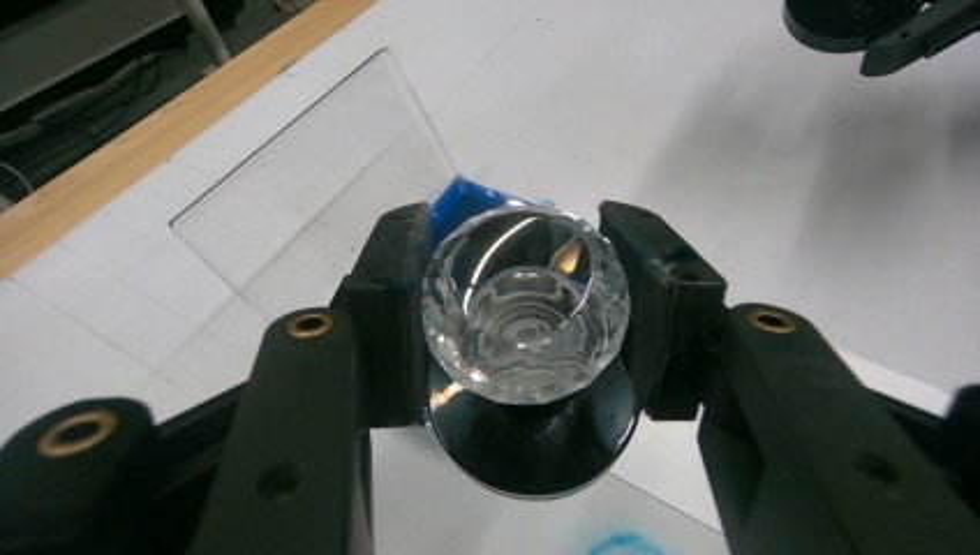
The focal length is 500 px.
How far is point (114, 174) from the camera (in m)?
0.387
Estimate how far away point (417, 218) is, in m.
0.105
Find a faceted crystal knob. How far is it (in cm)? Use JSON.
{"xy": [525, 297], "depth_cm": 9.5}
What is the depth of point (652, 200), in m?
0.301
